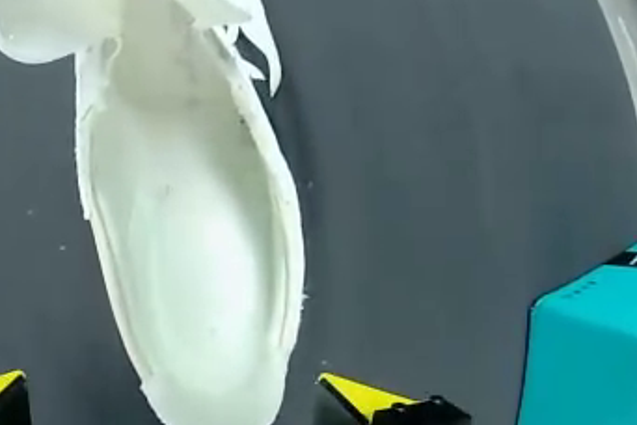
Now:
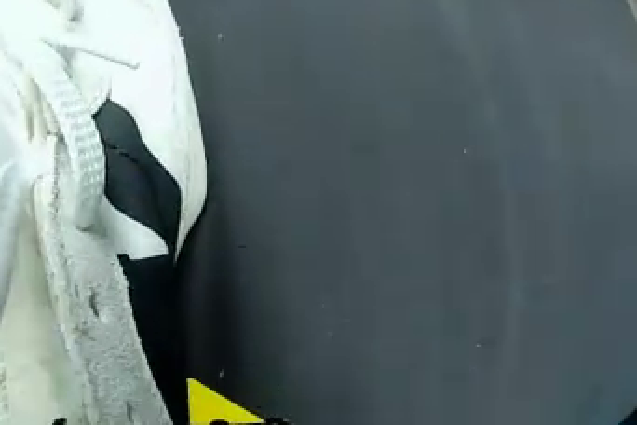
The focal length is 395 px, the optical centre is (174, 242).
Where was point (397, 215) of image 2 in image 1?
[397, 86]
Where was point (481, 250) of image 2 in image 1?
[455, 109]
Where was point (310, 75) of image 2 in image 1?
[332, 6]
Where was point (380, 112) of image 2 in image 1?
[378, 27]
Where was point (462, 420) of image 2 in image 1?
[468, 226]
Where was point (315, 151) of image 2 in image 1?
[343, 50]
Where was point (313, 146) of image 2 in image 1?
[341, 46]
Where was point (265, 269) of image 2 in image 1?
[325, 118]
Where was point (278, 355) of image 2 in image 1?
[341, 172]
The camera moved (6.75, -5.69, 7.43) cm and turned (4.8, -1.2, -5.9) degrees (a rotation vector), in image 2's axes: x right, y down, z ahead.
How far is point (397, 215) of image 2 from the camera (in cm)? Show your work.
Same point in image 1: (397, 86)
Lens distortion: too large to triangulate
Depth by eye ~ 14.3 cm
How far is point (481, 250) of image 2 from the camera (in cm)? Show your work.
Same point in image 1: (455, 109)
Lens distortion: too large to triangulate
Depth by eye ~ 13.8 cm
